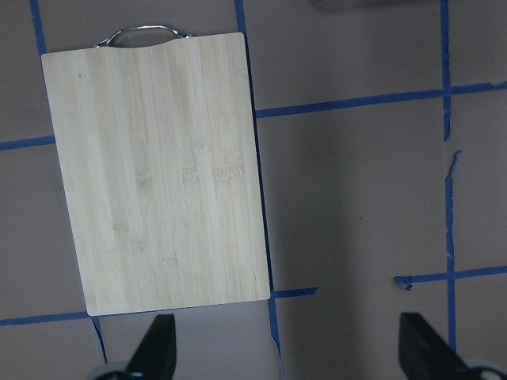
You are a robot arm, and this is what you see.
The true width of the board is 24.1 centimetres.
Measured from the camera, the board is 44.5 centimetres away.
